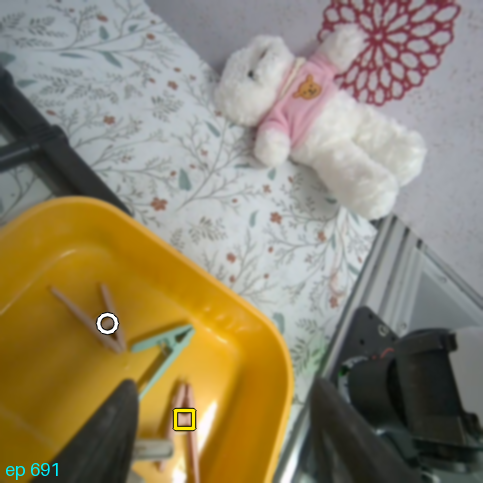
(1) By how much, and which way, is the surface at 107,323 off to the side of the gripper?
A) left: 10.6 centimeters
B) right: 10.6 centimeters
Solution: A)
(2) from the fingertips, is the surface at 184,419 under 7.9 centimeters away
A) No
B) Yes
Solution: A)
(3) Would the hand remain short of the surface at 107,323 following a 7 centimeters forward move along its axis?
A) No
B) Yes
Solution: B)
